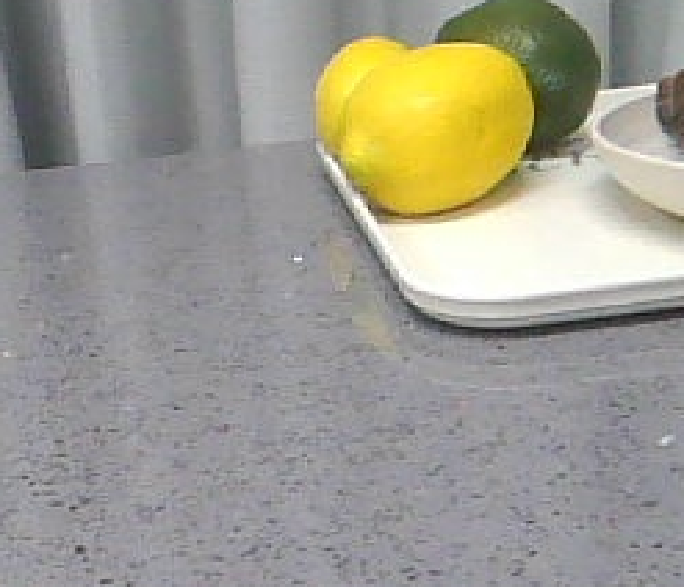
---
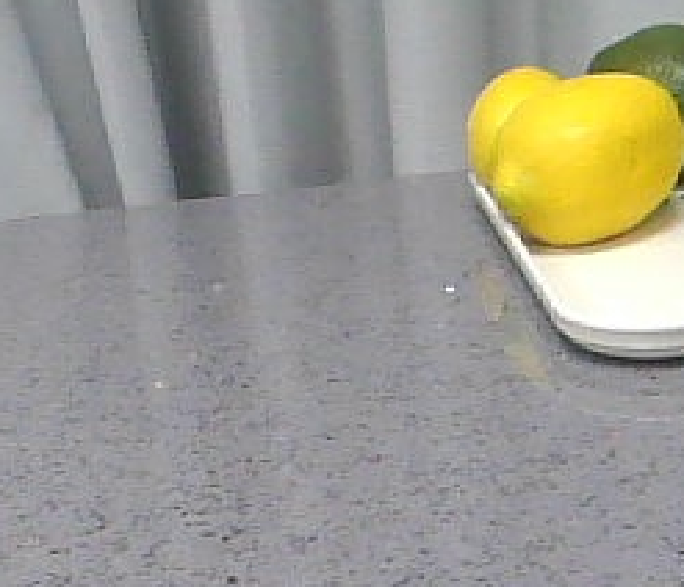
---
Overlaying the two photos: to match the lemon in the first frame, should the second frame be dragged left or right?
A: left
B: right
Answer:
A
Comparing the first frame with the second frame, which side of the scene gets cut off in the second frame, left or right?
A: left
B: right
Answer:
B
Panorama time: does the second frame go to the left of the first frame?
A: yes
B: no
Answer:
A
